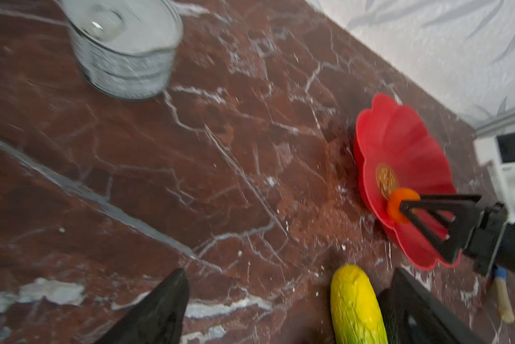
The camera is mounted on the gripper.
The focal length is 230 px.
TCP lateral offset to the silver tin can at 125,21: 122 mm to the left
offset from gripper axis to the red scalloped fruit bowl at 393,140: 196 mm to the right; 86 mm down
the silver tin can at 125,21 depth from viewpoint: 174 mm
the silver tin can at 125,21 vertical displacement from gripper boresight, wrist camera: 91 mm up
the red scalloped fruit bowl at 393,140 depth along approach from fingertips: 320 mm
